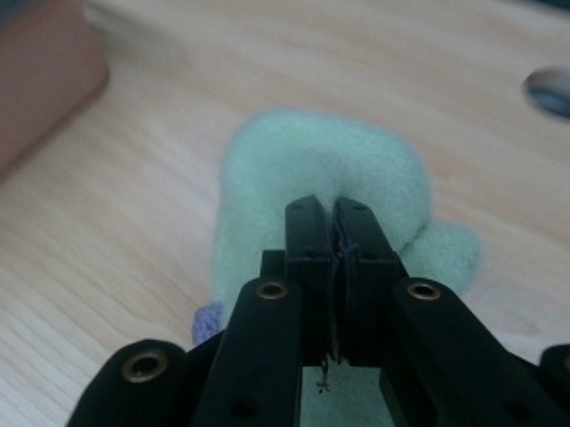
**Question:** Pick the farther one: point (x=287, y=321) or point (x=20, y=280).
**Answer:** Point (x=20, y=280) sits farther back.

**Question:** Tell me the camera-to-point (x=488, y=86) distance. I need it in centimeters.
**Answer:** 26.3 cm.

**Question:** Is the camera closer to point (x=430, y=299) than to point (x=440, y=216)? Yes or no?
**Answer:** yes

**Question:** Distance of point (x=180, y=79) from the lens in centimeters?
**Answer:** 27.1 cm or so.

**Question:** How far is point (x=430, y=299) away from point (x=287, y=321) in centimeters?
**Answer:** Close to 2.6 cm.

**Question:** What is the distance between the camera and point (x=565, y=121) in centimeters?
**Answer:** Roughly 24.6 cm.

